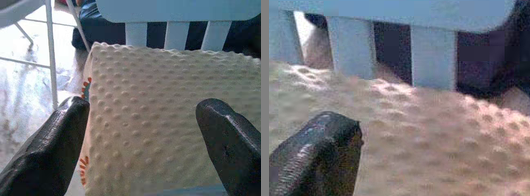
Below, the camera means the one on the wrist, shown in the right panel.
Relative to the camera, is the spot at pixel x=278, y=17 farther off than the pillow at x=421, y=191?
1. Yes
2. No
1
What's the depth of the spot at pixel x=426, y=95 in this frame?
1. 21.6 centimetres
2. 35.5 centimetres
2
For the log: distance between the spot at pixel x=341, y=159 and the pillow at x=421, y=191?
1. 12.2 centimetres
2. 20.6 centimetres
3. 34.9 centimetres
2
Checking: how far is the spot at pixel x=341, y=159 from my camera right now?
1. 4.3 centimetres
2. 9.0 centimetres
2
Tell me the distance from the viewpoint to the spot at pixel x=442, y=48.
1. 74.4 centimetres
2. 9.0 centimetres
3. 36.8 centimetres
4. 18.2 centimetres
3
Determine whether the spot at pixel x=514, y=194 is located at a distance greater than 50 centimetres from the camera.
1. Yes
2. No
2
